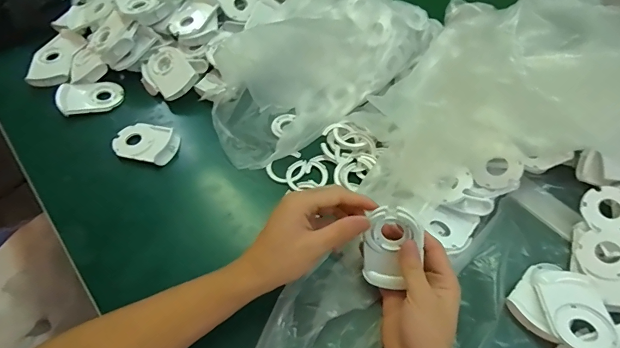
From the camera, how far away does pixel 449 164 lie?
0.463m

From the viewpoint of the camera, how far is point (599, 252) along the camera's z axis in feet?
1.441

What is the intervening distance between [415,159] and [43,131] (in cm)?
49.8

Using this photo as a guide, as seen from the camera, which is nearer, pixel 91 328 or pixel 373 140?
pixel 91 328

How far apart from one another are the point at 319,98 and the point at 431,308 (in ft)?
1.005

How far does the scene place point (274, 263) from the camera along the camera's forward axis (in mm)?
348

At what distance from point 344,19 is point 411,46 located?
0.105 m

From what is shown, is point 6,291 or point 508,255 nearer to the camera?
point 508,255

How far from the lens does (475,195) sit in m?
0.441

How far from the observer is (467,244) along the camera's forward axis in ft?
1.407

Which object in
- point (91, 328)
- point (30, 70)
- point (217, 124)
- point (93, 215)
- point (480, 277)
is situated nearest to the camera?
point (91, 328)

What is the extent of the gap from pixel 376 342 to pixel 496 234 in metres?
0.183

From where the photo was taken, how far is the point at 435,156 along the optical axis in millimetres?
468

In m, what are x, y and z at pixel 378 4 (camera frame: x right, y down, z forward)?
(0.097, -0.238, 0.557)

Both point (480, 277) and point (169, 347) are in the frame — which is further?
point (480, 277)

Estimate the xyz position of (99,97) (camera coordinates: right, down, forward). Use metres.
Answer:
(-0.308, -0.112, 0.580)

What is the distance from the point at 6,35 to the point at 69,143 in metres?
0.287

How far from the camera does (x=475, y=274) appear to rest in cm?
41.4

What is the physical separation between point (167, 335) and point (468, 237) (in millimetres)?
319

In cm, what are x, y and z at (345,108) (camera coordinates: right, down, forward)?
(4.7, -8.9, 53.5)

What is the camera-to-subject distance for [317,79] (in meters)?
0.529

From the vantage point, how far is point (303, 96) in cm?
53.4

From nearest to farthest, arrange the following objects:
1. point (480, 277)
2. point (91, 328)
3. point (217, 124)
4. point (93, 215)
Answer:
1. point (91, 328)
2. point (480, 277)
3. point (93, 215)
4. point (217, 124)
